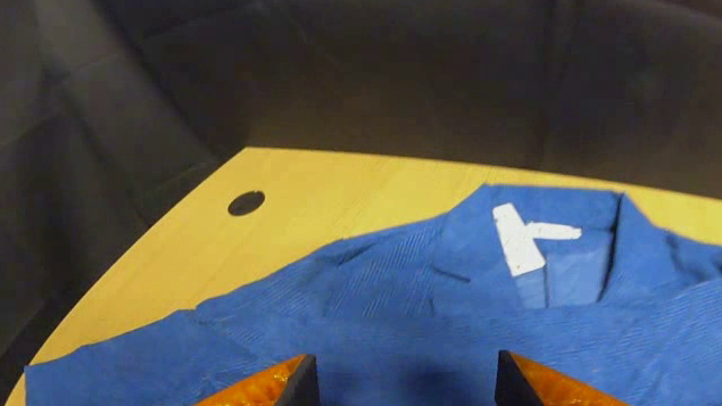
how far is the spot at column 492, row 339 from the spot at column 533, row 91 in real life
Reply in plain English.
approx 28.1 centimeters
how much further is the spot at column 274, row 303 than the spot at column 492, row 339 from the cam
Reply in plain English.
Just about 8.2 centimeters.
From this vantage point, how far off is the spot at column 260, row 237? Reply in plain English.
The depth is 41.0 centimeters.
I need to know: is the spot at column 660, row 158 nearer the camera than the spot at column 169, row 225 is? Yes or no?
Yes.
What's the distance from my viewpoint to the spot at column 313, row 288? Reply in plain English.
About 31.3 centimeters.
Depth to the spot at column 533, row 91, please. Reply in plain English.
33.5 centimeters.
how far is it the spot at column 313, row 288 to the spot at column 660, row 158
Reply in plain English.
Around 40.0 centimeters.
